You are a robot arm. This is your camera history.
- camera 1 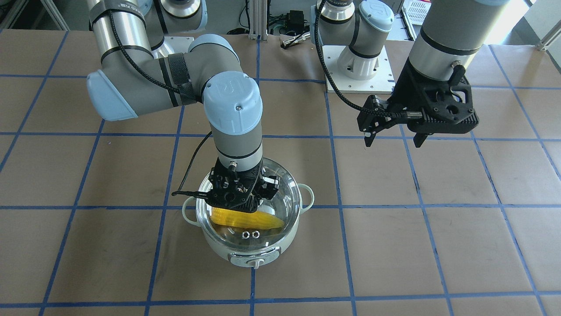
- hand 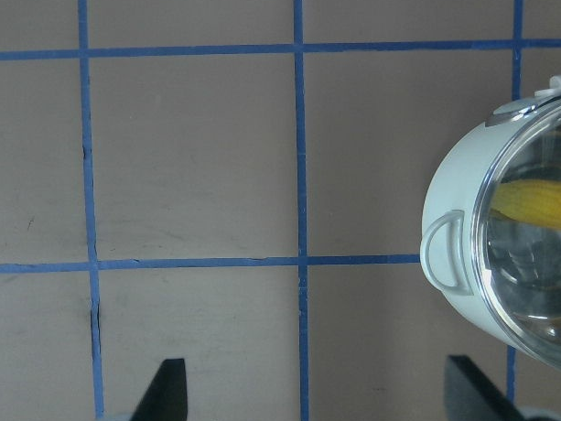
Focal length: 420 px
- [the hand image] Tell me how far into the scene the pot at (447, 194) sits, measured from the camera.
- 15.7 in
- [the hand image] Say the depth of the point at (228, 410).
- 19.3 in
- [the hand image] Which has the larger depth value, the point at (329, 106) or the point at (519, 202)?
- The point at (329, 106)
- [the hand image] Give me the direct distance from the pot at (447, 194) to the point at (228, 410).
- 13.5 in
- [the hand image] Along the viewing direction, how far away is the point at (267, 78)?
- 18.5 in
